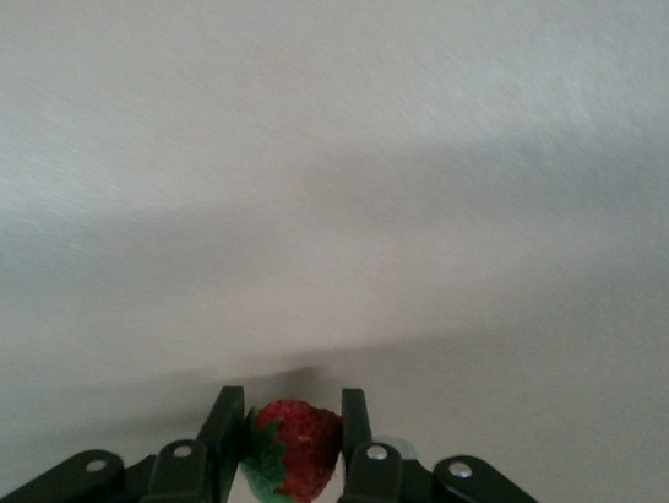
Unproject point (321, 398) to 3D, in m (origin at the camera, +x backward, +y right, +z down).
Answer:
(-0.184, -0.005, 0.057)

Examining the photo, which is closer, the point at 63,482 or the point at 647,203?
the point at 63,482

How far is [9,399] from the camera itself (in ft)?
0.580

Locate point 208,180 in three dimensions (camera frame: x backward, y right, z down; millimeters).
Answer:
(-170, -45, -25)

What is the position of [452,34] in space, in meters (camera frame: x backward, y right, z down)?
(-0.168, 0.042, -0.076)

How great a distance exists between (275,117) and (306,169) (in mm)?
22

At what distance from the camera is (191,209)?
0.561 feet

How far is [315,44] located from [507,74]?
2.74 inches

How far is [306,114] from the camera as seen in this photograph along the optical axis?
0.553 feet

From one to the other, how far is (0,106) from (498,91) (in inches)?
6.93

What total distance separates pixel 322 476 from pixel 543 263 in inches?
4.41

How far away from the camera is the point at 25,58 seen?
16.0 cm

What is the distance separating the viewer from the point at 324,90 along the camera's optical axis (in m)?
0.168

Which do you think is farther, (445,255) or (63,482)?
(445,255)

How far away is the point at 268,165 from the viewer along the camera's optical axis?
0.559 ft

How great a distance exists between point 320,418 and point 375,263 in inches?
2.38

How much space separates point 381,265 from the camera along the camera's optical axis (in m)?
0.178

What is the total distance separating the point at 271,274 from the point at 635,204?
5.50 inches

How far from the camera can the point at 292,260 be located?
6.93 inches

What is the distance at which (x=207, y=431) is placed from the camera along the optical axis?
0.425 ft
